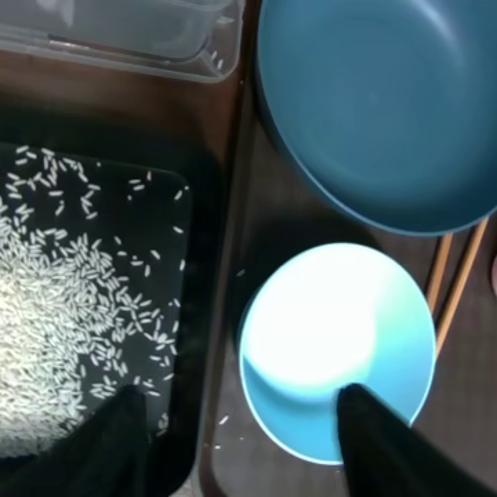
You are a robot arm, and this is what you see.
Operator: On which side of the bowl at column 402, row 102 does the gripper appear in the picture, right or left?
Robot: Left
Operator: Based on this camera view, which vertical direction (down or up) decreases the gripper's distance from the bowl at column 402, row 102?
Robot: Up
